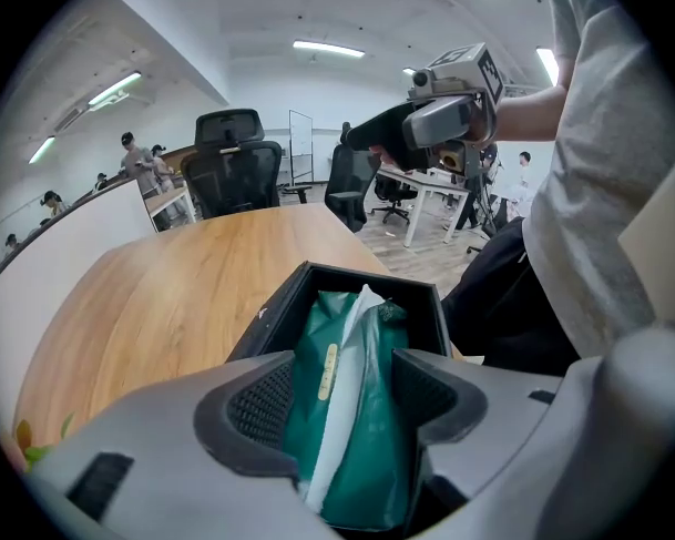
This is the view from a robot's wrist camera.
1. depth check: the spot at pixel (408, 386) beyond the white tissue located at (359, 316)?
No.
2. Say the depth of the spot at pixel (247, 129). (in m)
0.604 m.
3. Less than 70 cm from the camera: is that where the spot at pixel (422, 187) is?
No.
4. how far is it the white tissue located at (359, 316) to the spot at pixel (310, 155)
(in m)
4.629 m.
